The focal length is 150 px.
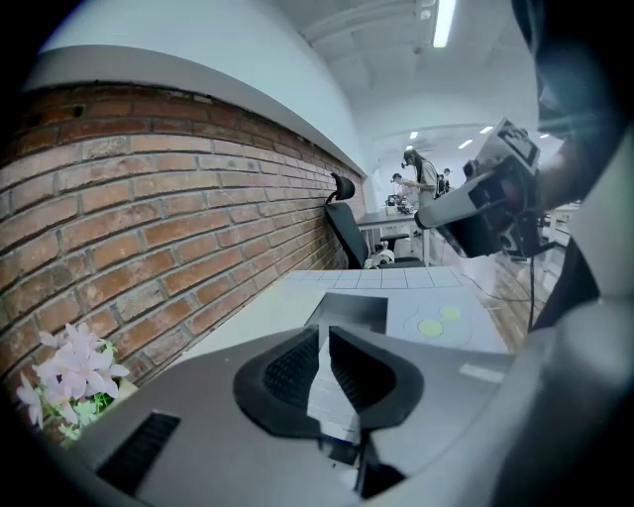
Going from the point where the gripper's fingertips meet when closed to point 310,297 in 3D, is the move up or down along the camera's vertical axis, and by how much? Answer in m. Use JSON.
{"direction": "down", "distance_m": 0.033}

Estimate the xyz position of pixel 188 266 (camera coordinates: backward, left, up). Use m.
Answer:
(-0.303, 0.322, -0.035)

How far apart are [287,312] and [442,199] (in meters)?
0.275

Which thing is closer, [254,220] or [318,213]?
[254,220]

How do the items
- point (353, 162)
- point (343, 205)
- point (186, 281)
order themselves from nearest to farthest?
point (186, 281)
point (343, 205)
point (353, 162)

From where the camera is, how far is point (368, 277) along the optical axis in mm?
449

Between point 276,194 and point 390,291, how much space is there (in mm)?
567

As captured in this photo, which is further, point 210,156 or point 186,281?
point 210,156

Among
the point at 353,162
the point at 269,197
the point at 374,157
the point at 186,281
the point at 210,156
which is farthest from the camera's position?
the point at 374,157

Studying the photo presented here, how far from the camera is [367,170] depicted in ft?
8.028

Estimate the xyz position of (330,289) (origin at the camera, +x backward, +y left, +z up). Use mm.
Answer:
(-436, -35, -109)

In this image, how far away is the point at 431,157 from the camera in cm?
322.2

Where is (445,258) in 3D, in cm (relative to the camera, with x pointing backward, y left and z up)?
(-181.9, -186.6, -8.8)

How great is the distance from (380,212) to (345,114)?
5.004 ft

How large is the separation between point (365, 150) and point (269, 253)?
2790 millimetres

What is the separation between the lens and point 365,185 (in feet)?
8.526

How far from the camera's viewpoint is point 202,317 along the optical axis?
0.317 m

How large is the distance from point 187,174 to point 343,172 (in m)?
1.577

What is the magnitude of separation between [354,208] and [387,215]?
455 mm

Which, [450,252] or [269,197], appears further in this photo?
[450,252]

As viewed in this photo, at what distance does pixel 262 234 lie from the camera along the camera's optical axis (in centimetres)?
52.9

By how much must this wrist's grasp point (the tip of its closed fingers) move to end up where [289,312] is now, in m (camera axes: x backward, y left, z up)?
(-0.140, 0.058, -0.051)

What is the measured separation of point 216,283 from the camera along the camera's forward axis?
0.365m

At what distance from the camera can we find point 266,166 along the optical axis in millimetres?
561

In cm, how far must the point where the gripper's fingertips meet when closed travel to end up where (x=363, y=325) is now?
19.7

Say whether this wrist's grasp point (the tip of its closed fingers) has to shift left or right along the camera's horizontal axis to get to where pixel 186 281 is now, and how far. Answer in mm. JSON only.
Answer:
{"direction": "left", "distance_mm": 332}

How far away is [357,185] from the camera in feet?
7.091
